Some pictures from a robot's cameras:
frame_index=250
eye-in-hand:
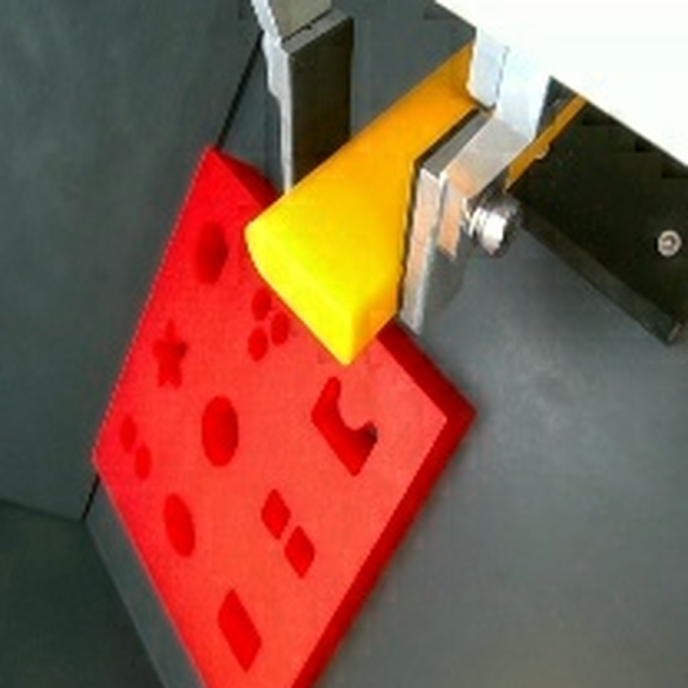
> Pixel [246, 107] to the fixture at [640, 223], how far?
About 29.5 centimeters.
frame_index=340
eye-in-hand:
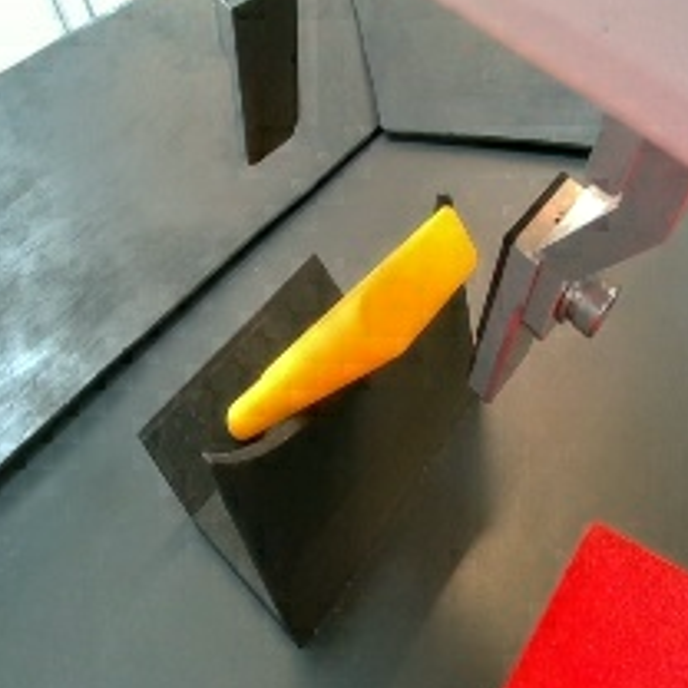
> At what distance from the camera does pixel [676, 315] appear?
About 23.4 centimeters.
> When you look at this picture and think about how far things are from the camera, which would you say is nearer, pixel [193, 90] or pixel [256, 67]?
Pixel [256, 67].
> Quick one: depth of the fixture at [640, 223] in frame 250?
About 26.5 centimeters.
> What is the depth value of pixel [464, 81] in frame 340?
About 41.0 centimeters.
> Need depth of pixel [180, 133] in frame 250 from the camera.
About 42.0 centimeters.
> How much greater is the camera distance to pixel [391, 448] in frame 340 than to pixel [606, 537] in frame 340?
About 7.9 centimeters.
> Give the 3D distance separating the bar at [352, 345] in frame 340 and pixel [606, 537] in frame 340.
About 7.1 centimeters.
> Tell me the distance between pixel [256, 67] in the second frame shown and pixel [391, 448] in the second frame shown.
About 11.6 centimeters.
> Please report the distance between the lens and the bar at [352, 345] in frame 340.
About 12.8 centimeters.
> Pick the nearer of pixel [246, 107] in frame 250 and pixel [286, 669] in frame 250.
Pixel [286, 669] in frame 250.
